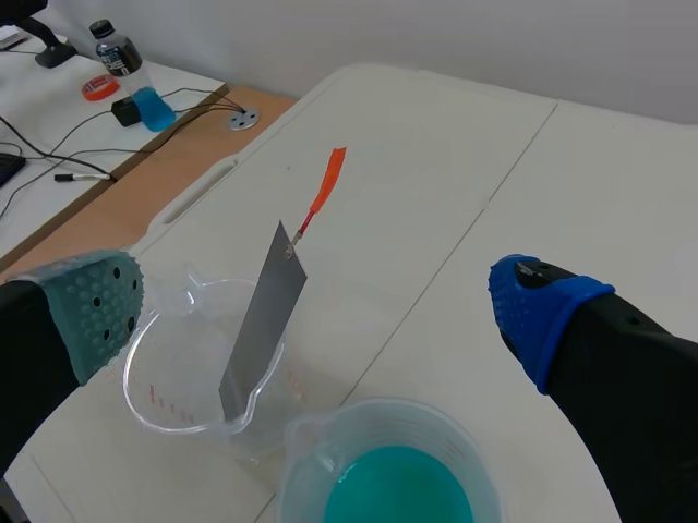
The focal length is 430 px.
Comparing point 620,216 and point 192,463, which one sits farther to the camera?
point 620,216

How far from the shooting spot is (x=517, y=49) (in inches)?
21.64

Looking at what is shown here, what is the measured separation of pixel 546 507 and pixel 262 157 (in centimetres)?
39.7

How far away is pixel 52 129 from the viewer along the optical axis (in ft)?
3.34

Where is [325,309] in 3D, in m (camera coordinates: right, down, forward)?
(-0.024, 0.041, 0.340)

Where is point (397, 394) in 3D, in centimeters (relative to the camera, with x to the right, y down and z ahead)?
(2.9, 9.2, 28.9)

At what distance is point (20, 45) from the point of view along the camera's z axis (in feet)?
4.51

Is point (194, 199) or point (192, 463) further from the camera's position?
point (194, 199)

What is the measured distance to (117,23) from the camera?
1.11 meters

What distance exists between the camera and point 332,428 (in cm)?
20.7

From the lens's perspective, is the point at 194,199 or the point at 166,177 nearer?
the point at 194,199

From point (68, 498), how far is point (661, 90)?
0.69 meters

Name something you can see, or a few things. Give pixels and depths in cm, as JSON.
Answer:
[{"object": "plate", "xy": [263, 318], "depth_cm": 23.2}, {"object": "blue solution", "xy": [395, 488], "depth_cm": 23.4}, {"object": "bottle", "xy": [115, 49], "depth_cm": 78.9}]

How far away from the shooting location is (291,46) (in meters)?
0.79

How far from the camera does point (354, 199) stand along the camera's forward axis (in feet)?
1.32

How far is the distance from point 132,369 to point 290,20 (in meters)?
0.70

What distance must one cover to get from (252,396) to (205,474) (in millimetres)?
105

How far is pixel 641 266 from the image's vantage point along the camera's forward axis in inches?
12.11
